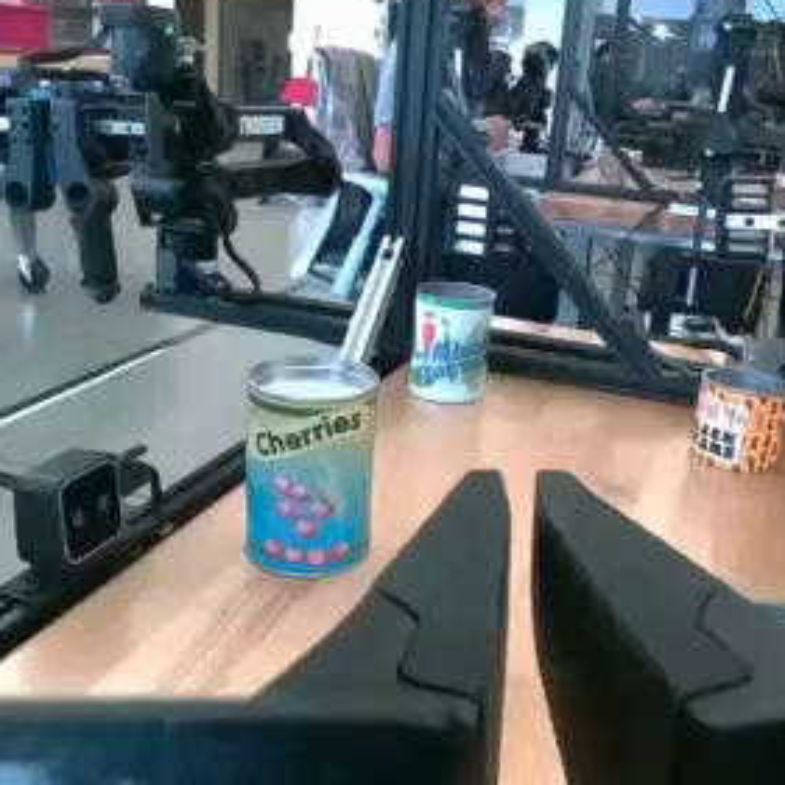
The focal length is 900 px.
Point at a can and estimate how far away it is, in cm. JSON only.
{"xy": [314, 395], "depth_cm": 44.8}
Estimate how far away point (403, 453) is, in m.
0.626
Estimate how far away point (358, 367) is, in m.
0.485
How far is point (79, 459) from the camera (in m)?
0.450
